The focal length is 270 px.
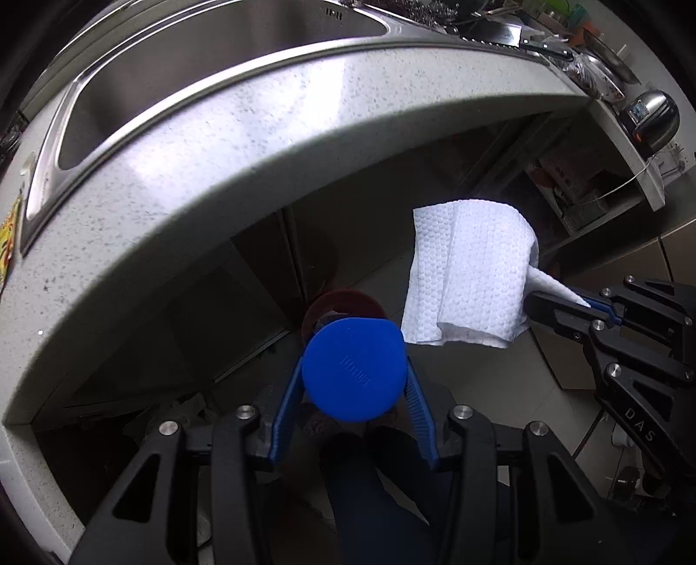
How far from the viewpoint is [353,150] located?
0.466 ft

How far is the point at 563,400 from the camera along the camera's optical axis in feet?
2.99

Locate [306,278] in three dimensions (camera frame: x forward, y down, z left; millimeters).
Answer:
(488, -26, 86)

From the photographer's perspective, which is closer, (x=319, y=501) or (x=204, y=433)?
(x=204, y=433)

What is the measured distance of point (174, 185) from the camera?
10.4 cm

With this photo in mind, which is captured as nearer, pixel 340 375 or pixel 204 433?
pixel 204 433

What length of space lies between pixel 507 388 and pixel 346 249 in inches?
34.50

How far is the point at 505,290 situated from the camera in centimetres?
8.9

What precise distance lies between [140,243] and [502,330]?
0.16 metres

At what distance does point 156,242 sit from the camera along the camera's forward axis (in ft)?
0.34

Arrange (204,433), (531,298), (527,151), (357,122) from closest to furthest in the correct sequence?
(204,433)
(531,298)
(357,122)
(527,151)

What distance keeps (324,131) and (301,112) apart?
0.02 metres

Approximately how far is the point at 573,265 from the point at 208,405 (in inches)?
50.07

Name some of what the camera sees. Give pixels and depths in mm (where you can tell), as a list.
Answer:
- reddish round bin [344,304]
- paper towel [466,274]: 97 mm
- round blue lid [353,376]: 96 mm

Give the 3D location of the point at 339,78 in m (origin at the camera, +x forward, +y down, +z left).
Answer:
(0.134, -0.142, 0.009)

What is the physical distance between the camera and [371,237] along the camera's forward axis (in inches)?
19.73

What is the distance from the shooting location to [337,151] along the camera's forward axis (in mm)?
135

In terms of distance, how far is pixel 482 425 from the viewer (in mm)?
66
